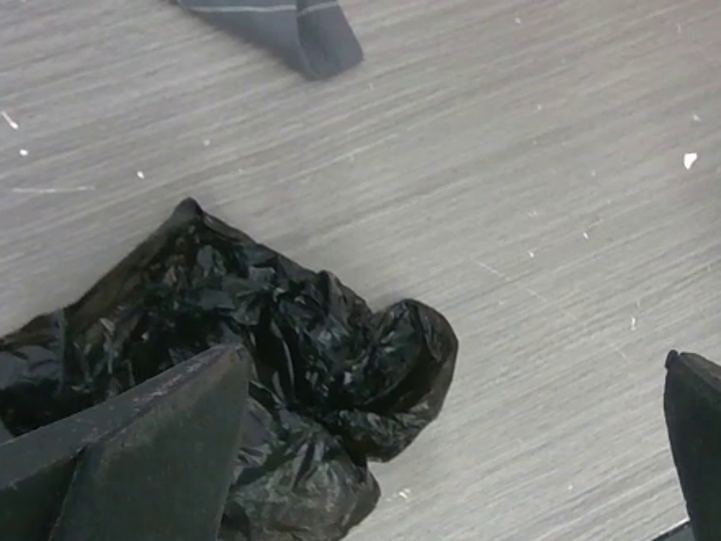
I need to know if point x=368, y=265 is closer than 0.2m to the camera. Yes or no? No
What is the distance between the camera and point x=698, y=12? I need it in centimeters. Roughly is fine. About 41cm.
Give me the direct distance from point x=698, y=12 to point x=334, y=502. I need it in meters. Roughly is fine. They're about 0.36m apart.
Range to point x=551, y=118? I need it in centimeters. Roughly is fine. 40cm, roughly.
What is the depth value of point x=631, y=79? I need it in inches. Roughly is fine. Estimated at 16in.
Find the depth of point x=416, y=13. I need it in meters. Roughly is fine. Roughly 0.40m from the viewpoint.
